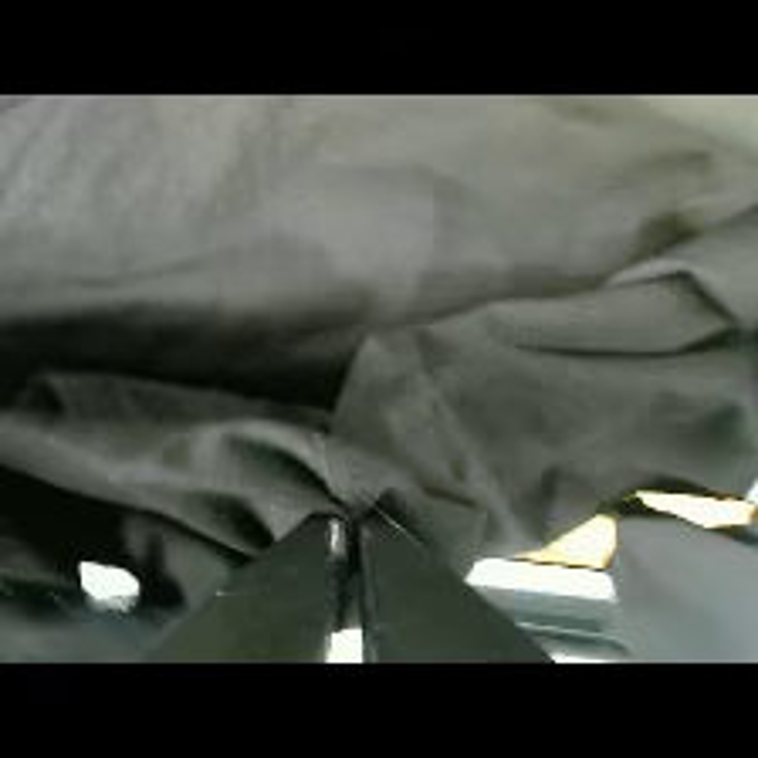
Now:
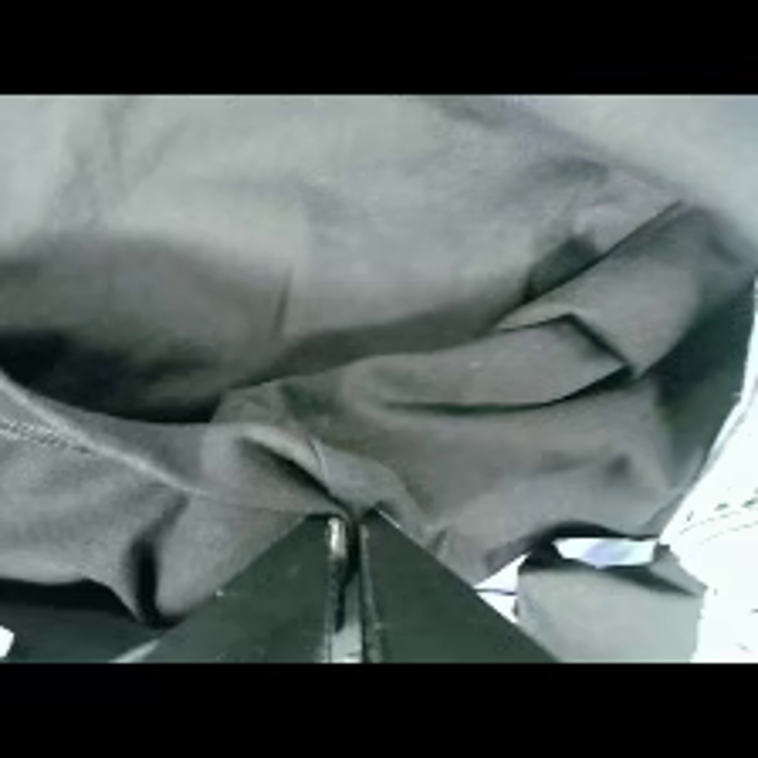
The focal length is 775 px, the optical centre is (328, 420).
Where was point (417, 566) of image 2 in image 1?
on the gripper
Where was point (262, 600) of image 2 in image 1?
on the gripper
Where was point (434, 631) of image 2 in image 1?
on the gripper
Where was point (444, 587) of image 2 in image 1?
on the gripper
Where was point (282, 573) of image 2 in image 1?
on the gripper
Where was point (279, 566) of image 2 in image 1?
on the gripper
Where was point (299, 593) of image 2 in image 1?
on the gripper
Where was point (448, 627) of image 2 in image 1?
on the gripper
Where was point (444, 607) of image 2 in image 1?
on the gripper
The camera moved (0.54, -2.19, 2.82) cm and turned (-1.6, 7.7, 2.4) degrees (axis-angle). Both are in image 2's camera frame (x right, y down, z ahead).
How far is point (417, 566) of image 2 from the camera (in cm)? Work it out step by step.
In image 1: it moves with the camera, so can't triangulate
Depth ≈ 13.0 cm
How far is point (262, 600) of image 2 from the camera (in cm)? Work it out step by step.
In image 1: it moves with the camera, so can't triangulate
Depth ≈ 11.6 cm
